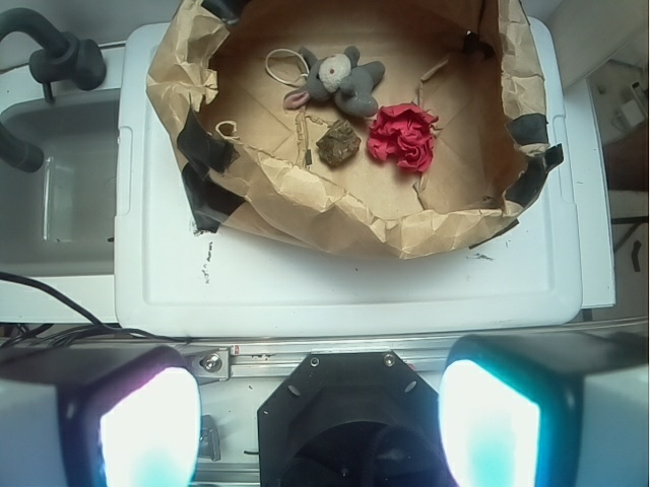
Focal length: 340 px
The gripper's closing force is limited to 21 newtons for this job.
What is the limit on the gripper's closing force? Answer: The gripper's closing force is limited to 21 newtons.
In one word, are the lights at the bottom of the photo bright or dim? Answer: Bright
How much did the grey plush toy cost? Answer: Can't tell from the photo.
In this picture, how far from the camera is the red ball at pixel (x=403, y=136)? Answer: 11.0 in
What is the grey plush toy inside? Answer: The grey plush toy is inside an open brown paper bag.
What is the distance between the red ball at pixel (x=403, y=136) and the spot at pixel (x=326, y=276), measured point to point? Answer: 5.3 in
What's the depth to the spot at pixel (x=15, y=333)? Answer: 12.3 in
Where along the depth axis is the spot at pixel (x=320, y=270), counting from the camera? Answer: 11.6 in
